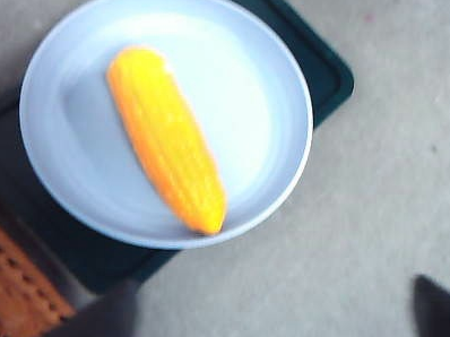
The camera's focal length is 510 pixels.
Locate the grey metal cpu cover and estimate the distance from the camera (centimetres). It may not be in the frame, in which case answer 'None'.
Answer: None
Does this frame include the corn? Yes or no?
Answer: Yes.
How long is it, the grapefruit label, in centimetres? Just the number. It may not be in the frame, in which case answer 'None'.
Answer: None
